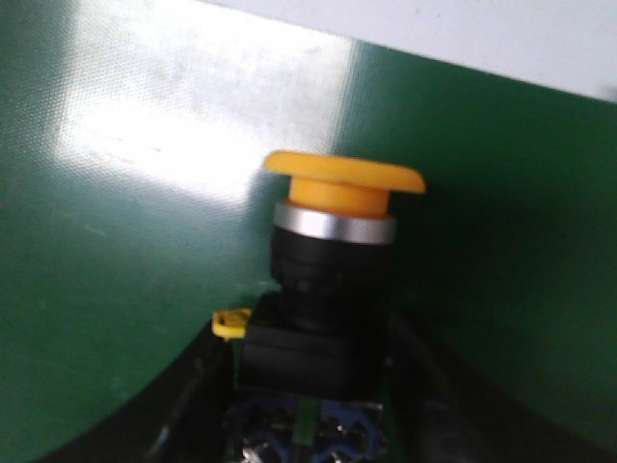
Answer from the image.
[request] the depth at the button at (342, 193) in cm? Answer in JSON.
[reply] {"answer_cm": 10.3}
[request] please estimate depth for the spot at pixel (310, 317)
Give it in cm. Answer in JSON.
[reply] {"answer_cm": 10.4}
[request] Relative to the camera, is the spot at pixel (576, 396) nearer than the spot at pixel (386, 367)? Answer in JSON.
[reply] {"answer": false}
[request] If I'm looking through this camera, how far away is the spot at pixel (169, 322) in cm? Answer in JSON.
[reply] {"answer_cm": 13.5}
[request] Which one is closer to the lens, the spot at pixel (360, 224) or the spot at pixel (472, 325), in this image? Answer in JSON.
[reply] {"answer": "spot at pixel (360, 224)"}
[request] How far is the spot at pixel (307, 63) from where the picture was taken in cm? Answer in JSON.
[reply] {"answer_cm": 13.1}
